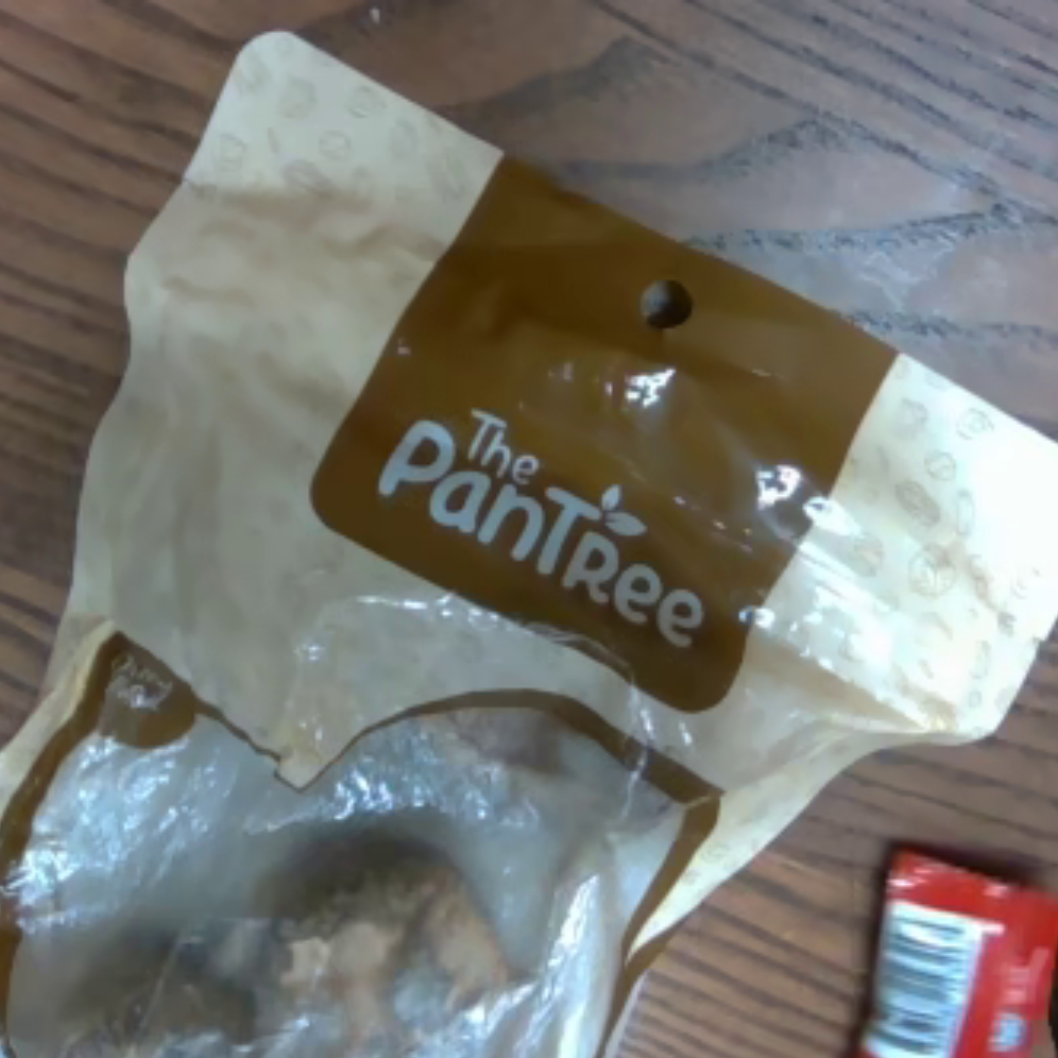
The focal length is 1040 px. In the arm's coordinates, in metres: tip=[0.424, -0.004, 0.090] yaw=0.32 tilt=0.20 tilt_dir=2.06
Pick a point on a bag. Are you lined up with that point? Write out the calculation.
Bag: at (562, 607)
Where the gripper would land: (509, 684)
Error right in the image ≈ 0.009 m
Error up in the image ≈ 0.013 m
Image right, in the arm's axes = (cos(yaw), sin(yaw)) = (cos(0.32), sin(0.32)) = (0.949, 0.315)
Image up, in the arm's axes = (-sin(yaw), cos(yaw)) = (-0.315, 0.949)
Move = error right × image right + error up × image up = 0.009 × (0.949, 0.315) + 0.013 × (-0.315, 0.949) = (0.004, 0.015) m
Target = tip + move = (0.424, -0.004) + (0.004, 0.015) = (0.428, 0.011) m
Distance to move = √(0.004² + 0.015²) = 0.016 m
Lined up (within 0.02 m)? 0.016 < 0.02, so yes
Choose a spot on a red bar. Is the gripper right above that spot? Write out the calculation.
Red bar: at (938, 995)
Where the gripper would land: (509, 684)
Error right in the image ≈ 0.081 m
Error up in the image ≈ -0.069 m
Image right, in the arm's axes = (cos(yaw), sin(yaw)) = (cos(0.32), sin(0.32)) = (0.949, 0.315)
Image up, in the arm's axes = (-sin(yaw), cos(yaw)) = (-0.315, 0.949)
Move = error right × image right + error up × image up = 0.081 × (0.949, 0.315) + (-0.069) × (-0.315, 0.949) = (0.099, -0.040) m
Target = tip + move = (0.424, -0.004) + (0.099, -0.040) = (0.523, -0.044) m
Distance to move = √(0.099² + (-0.040)²) = 0.107 m
Lined up (within 0.02 m)? 0.107 ≥ 0.02, so no
